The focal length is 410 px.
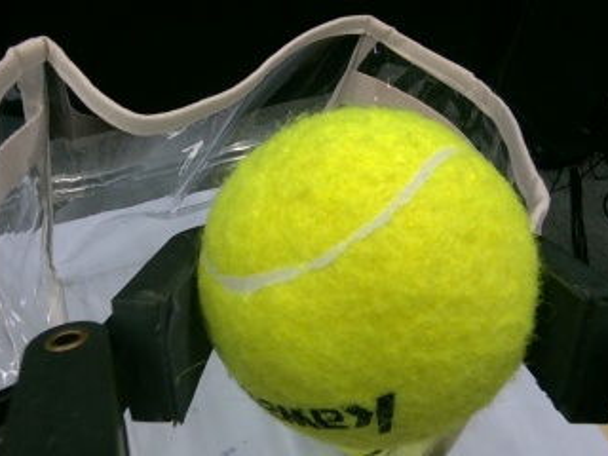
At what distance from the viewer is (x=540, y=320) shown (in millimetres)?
80

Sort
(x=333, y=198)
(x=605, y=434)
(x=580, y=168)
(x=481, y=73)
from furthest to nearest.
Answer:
(x=580, y=168) > (x=481, y=73) > (x=605, y=434) > (x=333, y=198)

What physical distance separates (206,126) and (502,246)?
0.635 feet

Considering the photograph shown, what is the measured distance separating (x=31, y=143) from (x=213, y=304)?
0.185 meters

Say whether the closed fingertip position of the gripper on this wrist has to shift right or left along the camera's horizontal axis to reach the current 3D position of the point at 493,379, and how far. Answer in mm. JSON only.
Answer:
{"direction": "right", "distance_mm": 18}

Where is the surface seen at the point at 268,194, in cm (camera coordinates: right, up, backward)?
(-0.6, 0.5, -6.7)

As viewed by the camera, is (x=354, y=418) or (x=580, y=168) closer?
(x=354, y=418)

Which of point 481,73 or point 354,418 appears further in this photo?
point 481,73

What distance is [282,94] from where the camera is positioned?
26.0 cm

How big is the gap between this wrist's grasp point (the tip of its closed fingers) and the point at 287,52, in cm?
15.0

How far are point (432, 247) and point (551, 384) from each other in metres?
0.043

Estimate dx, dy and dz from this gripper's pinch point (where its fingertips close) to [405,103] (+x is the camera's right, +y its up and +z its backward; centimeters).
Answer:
(5.6, 9.1, -16.5)

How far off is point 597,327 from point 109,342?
0.261 ft

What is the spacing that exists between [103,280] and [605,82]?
4.926ft

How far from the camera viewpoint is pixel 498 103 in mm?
218

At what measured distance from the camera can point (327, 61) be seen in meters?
0.263

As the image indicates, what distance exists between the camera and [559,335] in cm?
7.4

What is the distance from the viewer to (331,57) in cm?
26.1

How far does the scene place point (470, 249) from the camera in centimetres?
6.1

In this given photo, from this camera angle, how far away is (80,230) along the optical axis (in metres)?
0.363

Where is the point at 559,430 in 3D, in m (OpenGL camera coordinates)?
(0.193, -0.153, -0.302)

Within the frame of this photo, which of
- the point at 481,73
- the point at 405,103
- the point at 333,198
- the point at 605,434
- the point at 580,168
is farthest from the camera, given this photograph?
the point at 580,168

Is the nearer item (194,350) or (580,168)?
(194,350)

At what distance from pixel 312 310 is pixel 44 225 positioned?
10.74 inches

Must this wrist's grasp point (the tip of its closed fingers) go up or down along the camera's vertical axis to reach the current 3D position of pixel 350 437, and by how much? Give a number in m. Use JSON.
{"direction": "down", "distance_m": 0.031}

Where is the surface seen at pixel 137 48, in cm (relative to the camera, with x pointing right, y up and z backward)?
(-38.1, 41.3, -95.9)

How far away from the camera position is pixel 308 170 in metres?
0.065
